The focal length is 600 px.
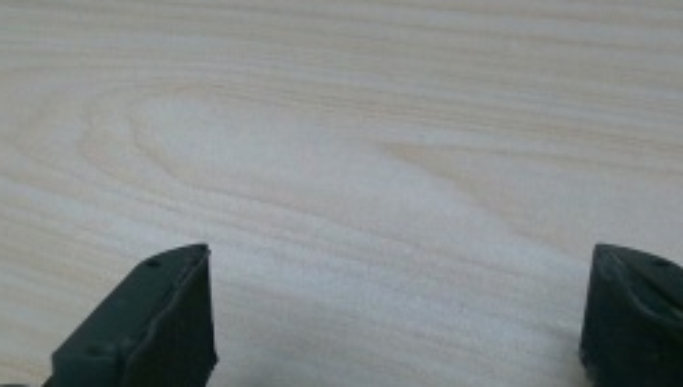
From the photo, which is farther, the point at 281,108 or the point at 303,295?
the point at 281,108

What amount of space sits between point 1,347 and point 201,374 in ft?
0.228

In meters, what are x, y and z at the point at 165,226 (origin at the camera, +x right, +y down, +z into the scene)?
(-0.040, 0.008, 0.137)

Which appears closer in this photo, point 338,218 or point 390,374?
point 390,374

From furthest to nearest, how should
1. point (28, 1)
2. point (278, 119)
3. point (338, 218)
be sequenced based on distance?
point (28, 1), point (278, 119), point (338, 218)

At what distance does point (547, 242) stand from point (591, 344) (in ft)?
0.097

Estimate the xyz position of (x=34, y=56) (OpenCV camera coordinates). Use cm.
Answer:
(-9.2, -4.1, 18.3)

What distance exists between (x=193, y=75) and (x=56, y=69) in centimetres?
4.4

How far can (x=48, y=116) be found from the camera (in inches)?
6.53

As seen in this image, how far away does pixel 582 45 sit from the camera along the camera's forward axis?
0.500 feet

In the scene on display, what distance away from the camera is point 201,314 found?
8.1cm

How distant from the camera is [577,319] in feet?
0.361

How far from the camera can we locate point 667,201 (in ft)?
0.401

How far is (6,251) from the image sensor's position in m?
0.140

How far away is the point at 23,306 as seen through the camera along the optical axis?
0.426 ft

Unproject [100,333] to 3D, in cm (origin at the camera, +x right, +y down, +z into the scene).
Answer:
(-2.6, 1.5, 6.2)

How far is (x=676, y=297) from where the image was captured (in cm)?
7.3

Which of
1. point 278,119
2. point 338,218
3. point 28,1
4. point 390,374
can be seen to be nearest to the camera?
point 390,374

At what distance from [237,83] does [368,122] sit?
0.129ft

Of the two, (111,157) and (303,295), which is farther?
(111,157)

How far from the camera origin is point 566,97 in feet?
0.469

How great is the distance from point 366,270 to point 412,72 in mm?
58
